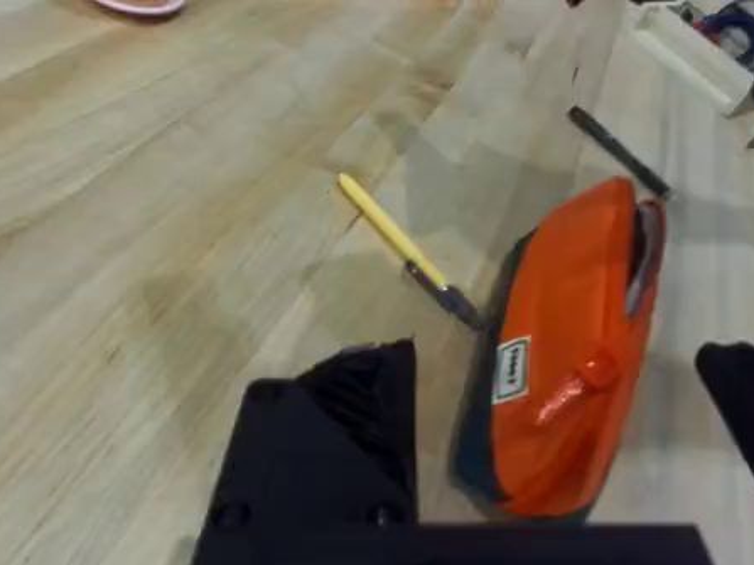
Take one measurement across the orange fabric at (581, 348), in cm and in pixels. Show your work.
Physical span ≈ 7.3 cm
Opposite edges: (503, 331), (640, 361)
Span in the image = √((640 − 503)² + (361 − 331)²) = 140 px
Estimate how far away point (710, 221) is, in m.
0.59
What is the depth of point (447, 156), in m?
0.50
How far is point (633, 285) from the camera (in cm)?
29.6
